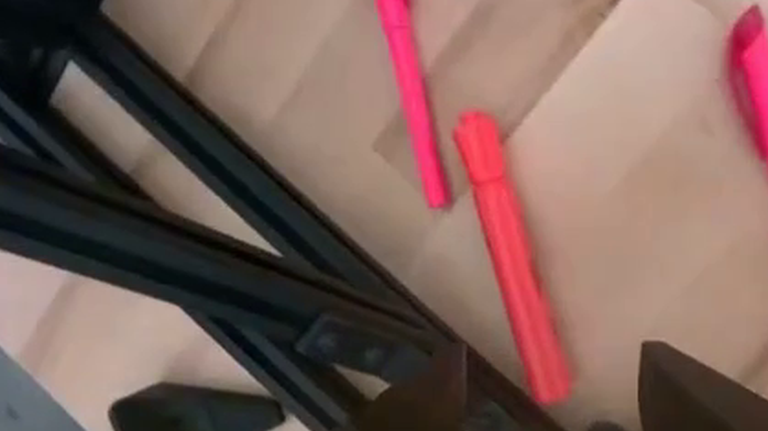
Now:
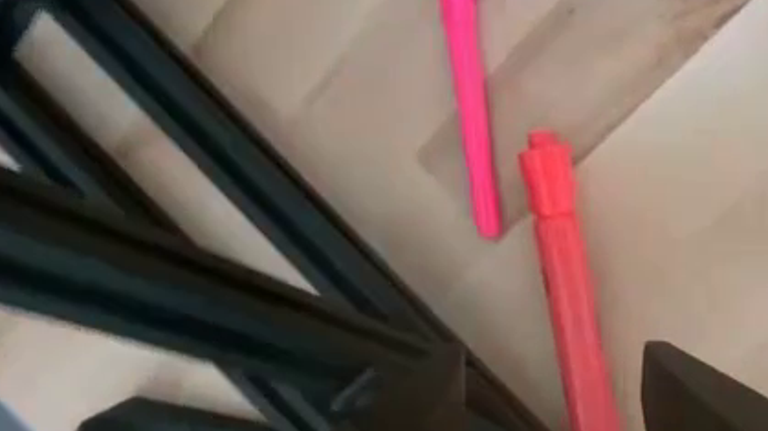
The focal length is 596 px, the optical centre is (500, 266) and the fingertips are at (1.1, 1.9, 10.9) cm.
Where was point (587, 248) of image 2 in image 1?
[521, 207]
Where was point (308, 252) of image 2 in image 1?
[282, 231]
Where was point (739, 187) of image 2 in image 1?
[648, 142]
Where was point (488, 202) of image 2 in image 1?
[433, 176]
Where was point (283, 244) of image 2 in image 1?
[262, 227]
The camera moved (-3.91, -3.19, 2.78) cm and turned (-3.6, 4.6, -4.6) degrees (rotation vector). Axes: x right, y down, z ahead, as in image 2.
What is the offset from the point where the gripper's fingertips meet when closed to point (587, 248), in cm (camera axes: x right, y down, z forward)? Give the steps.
In image 1: (521, 207)
Lens distortion: small
Corrected for the turn = (521, 207) rotated by (3.6, -4.6, 4.6) degrees = (479, 169)
Parallax in x = 479 − 587 = -108 px
Pixels from centre = 479 − 500 = -21 px
Depth = (focal length × move right − pixels from centre × move ahead) ÷ parallax = (596 × (-3.91) − (-21) × 2.78) ÷ (-108) = (-2330.36 − (-58.38)) ÷ (-108) = -2271.98 ÷ (-108) = 21.0 cm
Right of the camera = (x − centre x) × depth ÷ focal length = (587 − 500) × 21.0 ÷ 596 = 3.1 cm
Down from the camera = (y − centre y) × depth ÷ focal length = (248 − 266) × 21.0 ÷ 596 = -0.6 cm
From the fingertips = (right, down, depth) − fingertips = (3.1, -0.6, 21.0) − (1.1, 1.9, 10.9) = (2.0, -2.5, 10.1) cm
Between the fingers? no
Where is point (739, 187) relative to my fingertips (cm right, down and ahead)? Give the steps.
In image 1: (648, 142)
Lens distortion: small
Corrected for the turn = (648, 142) rotated by (3.6, -4.6, 4.6) degrees = (611, 115)
Parallax in x = 611 − 739 = -128 px
Pixels from centre = 611 − 500 = 111 px
Depth = (focal length × move right − pixels from centre × move ahead) ÷ parallax = (596 × (-3.91) − 111 × 2.78) ÷ (-128) = (-2330.36 − 308.58) ÷ (-128) = -2638.94 ÷ (-128) = 20.6 cm
Right of the camera = (x − centre x) × depth ÷ focal length = (739 − 500) × 20.6 ÷ 596 = 8.3 cm
Down from the camera = (y − centre y) × depth ÷ focal length = (187 − 266) × 20.6 ÷ 596 = -2.7 cm
From the fingertips = (right, down, depth) − fingertips = (8.3, -2.7, 20.6) − (1.1, 1.9, 10.9) = (7.2, -4.6, 9.7) cm
Between the fingers? no
